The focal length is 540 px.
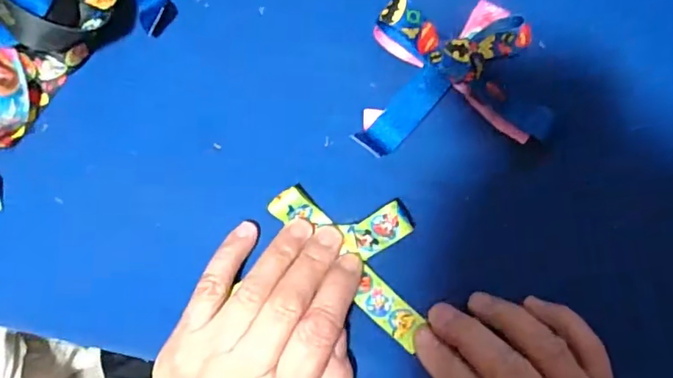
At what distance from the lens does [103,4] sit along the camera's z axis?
0.306m

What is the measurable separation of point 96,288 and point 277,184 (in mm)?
118

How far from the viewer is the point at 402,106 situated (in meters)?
0.311

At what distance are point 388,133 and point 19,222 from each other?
8.53 inches

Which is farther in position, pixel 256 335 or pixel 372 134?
pixel 372 134

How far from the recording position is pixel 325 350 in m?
0.282

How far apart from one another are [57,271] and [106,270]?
0.026 metres

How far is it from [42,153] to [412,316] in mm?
235

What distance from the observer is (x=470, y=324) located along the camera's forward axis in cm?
30.2

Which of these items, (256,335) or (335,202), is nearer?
(256,335)

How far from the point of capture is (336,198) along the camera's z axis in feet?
1.098

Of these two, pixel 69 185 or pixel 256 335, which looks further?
pixel 69 185

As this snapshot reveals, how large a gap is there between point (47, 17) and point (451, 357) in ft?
0.932

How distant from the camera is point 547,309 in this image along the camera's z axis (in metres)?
0.308

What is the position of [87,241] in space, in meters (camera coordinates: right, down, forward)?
(-0.143, 0.030, 0.324)

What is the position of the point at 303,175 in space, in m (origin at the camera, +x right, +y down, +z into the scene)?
(-0.019, -0.009, 0.334)

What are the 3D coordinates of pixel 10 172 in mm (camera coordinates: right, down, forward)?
(-185, -10, 321)

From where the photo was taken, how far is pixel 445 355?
0.989 feet

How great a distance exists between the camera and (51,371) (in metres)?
0.918

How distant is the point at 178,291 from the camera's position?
0.326m

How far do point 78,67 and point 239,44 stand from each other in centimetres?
9.3
